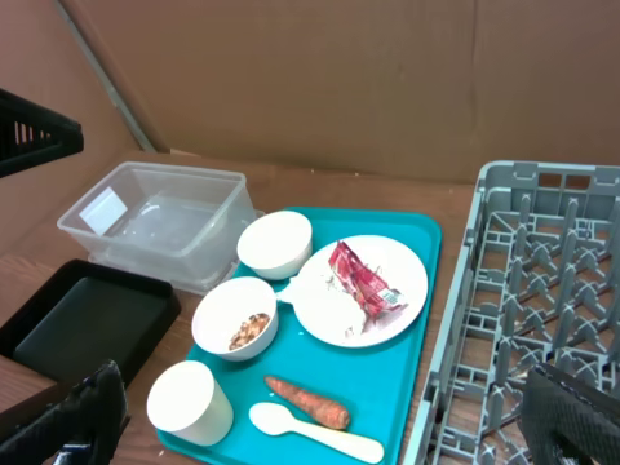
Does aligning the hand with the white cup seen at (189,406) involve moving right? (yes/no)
No
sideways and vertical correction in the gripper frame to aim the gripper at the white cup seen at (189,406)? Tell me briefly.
Move 14.4 centimetres left and 28.6 centimetres down.
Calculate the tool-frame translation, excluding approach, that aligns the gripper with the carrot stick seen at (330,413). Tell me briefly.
Move 0.7 centimetres right and 30.3 centimetres down.
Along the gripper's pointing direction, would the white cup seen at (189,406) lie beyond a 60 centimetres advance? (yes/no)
No
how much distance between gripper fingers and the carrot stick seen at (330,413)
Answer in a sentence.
Right now, the carrot stick seen at (330,413) is 40.0 centimetres from the gripper tips.
